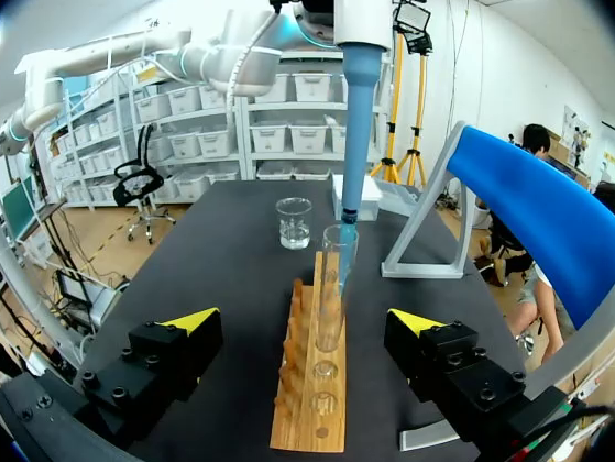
**Question:** Pixel (122, 286) is how far from the camera? Round it.
**Answer:** 1.2m

**Question:** Is pixel (300, 389) less than 0.4m from the camera?
**Answer:** yep

**Question:** So which is further, pixel (486, 113) or pixel (482, 271)?
**Answer:** pixel (486, 113)

**Question:** What's the camera's distance to pixel (292, 54)? Round it.
**Answer:** 1.3m

**Question:** In three-dimensional space, how far apart are pixel (486, 113) and pixel (300, 389)? Round it.
**Answer:** 3.0m

**Question:** Not the pixel distance, the real one: how far is pixel (492, 155) from pixel (122, 286)? Round it.
**Answer:** 1.9m

**Question:** Need depth of pixel (183, 289) from the camera. Round it.
**Answer:** 0.3m

**Question:** Using depth, how far is pixel (292, 54) from pixel (183, 289)? Round it.
**Answer:** 1.7m

